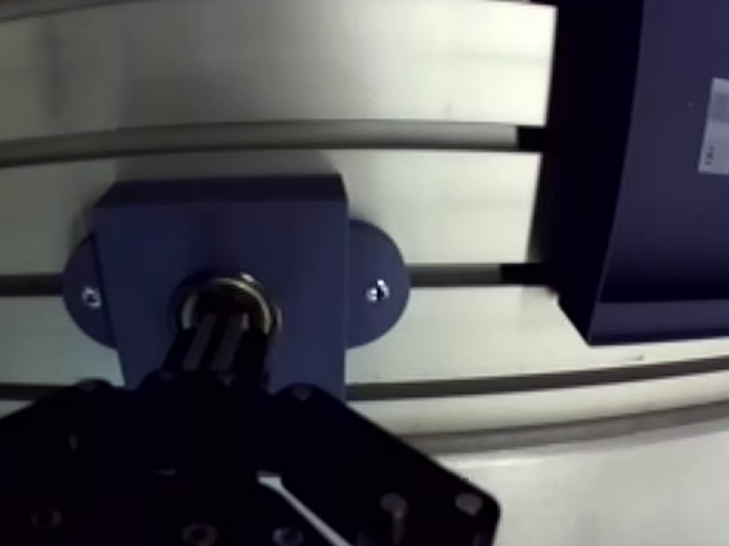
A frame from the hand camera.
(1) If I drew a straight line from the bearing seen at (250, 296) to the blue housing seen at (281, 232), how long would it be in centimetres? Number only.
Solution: 2.1
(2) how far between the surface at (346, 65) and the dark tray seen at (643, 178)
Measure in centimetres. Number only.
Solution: 11.0
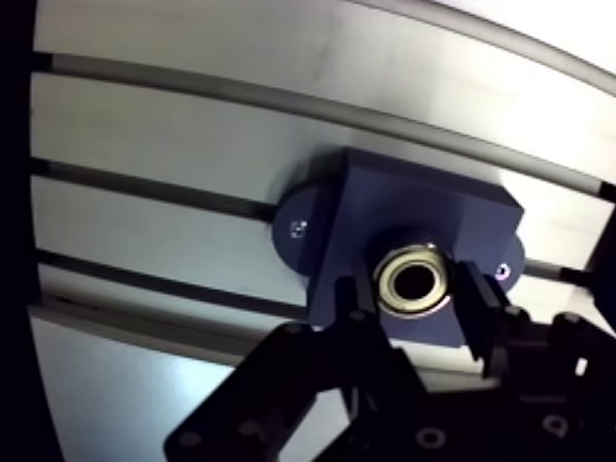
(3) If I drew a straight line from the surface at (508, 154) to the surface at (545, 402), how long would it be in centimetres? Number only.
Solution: 14.0
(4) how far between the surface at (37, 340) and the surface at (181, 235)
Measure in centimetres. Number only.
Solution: 11.1
